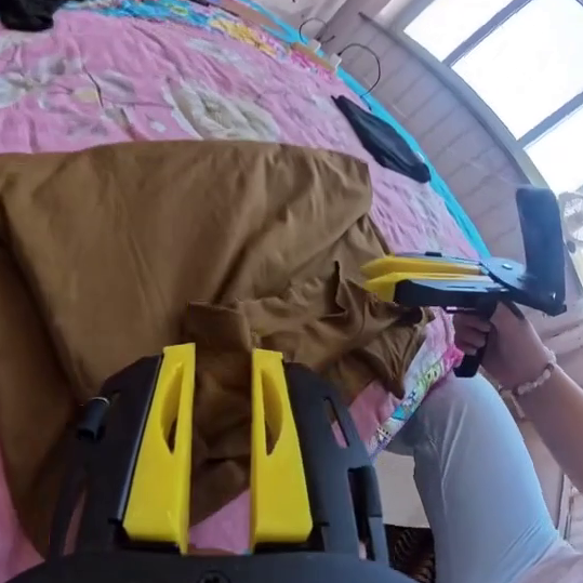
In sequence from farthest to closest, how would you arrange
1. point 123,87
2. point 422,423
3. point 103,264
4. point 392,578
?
point 422,423, point 123,87, point 103,264, point 392,578

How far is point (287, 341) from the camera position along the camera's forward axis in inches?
9.24

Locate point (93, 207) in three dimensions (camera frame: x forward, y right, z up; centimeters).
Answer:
(19.1, -14.1, 6.9)

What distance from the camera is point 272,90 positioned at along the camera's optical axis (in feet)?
1.82

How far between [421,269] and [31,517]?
0.34m

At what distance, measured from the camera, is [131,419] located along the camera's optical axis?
72 mm

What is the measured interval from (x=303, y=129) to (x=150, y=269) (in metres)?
0.46

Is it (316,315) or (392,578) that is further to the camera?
(316,315)

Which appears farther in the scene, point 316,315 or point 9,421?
point 316,315

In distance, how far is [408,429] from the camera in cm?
55.0

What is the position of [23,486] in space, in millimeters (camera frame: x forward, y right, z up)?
(92, -136, -97)

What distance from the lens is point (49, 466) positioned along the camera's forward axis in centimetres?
10.5

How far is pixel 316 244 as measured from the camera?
31.6 centimetres

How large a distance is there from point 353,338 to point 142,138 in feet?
0.98

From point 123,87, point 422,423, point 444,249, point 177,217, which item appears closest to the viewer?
point 177,217

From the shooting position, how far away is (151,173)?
23.5 centimetres

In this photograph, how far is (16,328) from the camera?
0.13 meters

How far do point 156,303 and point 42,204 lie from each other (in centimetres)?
10.9

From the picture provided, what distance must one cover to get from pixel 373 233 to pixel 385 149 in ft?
1.48

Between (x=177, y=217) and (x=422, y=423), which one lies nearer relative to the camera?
(x=177, y=217)

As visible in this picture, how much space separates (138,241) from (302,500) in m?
0.20

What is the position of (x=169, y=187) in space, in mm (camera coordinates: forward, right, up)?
(239, -99, 91)

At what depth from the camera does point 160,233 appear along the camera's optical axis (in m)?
0.22
